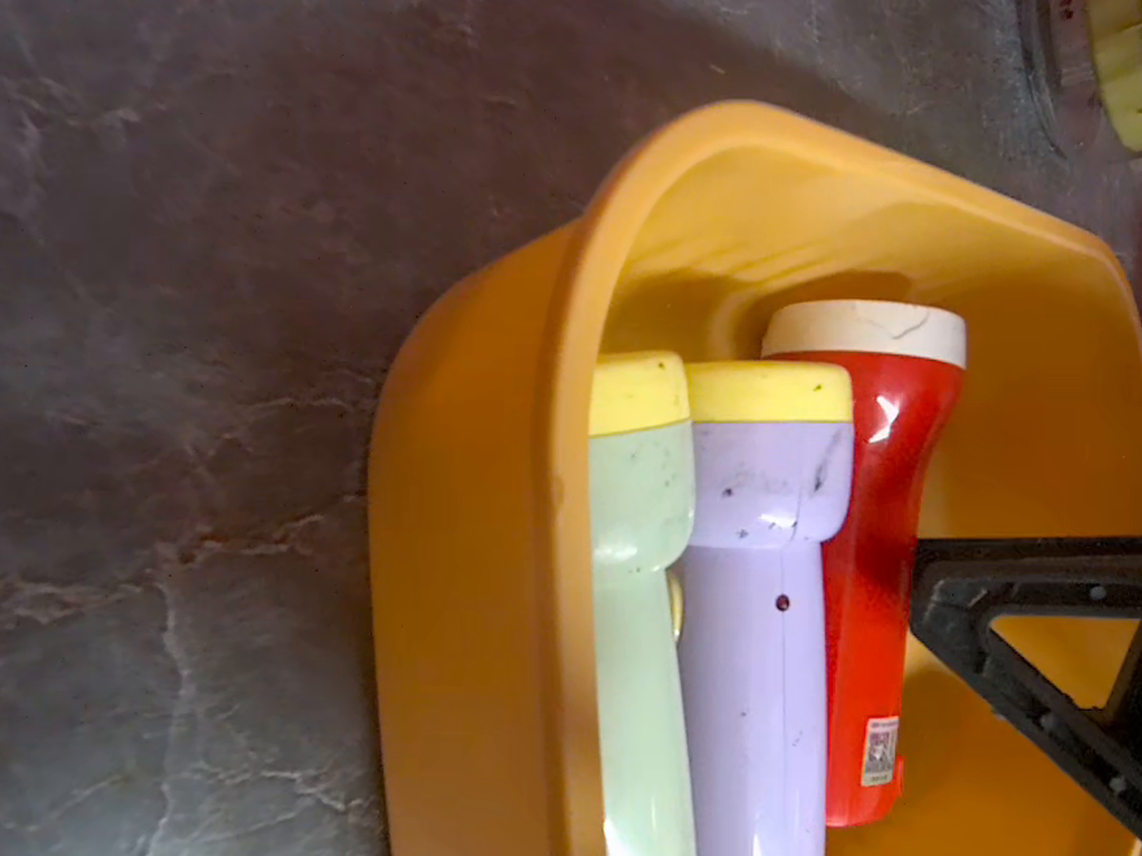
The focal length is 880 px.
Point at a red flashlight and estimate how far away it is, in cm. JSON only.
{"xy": [903, 346], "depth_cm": 19.0}
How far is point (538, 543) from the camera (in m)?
0.098
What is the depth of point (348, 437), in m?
0.152
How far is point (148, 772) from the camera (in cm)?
12.9
